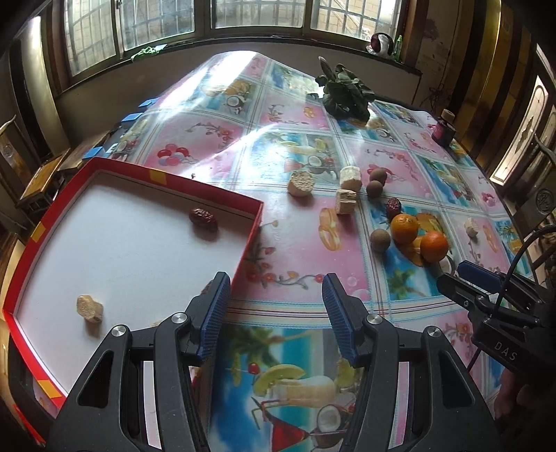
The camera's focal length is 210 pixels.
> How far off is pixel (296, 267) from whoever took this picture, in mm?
188
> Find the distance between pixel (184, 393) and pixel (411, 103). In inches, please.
66.4
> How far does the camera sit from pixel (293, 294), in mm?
173
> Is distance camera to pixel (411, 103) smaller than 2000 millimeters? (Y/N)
Y
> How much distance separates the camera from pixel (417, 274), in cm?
18.7
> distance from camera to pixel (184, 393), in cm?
4.3
